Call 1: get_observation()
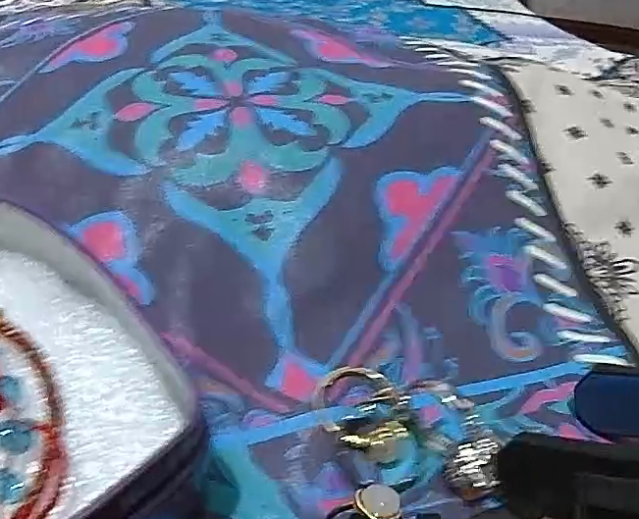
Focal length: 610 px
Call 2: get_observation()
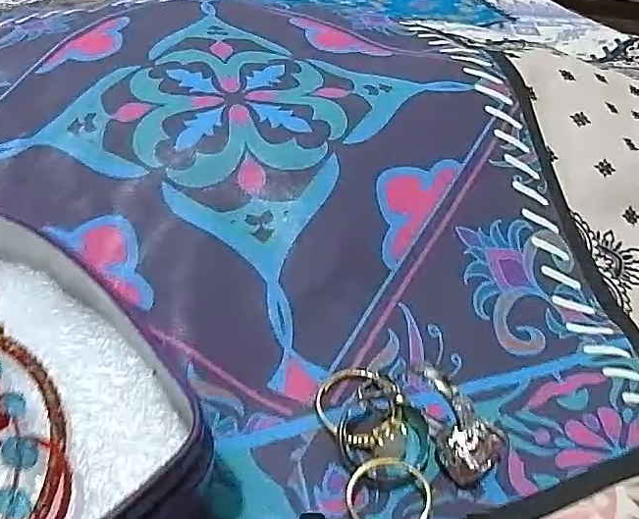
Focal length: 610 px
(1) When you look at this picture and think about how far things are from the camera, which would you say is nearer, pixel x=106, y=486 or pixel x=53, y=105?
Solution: Pixel x=106, y=486.
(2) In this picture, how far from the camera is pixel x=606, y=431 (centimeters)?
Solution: I'd say 14.0 cm.
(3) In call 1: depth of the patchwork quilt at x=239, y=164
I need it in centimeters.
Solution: Its depth is about 17.3 cm.
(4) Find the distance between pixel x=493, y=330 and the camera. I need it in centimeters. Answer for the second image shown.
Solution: Roughly 16.6 cm from the viewpoint.
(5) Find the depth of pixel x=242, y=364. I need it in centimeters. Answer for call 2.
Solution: The depth is 14.7 cm.
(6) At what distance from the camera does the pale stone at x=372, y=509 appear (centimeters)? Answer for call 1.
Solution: Around 11.4 cm.
